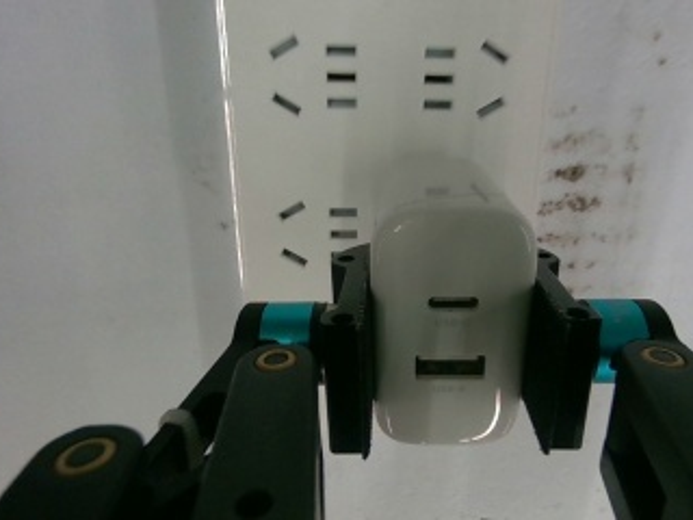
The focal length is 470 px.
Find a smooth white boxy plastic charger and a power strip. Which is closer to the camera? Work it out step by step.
Smooth white boxy plastic charger: at (453, 239), depth ≈ 8.4 cm
Power strip: at (371, 81), depth ≈ 12.2 cm
Depths: 8.4 < 12.2
Closer: smooth white boxy plastic charger
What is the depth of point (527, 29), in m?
0.120
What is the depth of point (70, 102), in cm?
14.5
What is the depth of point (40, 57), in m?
0.140
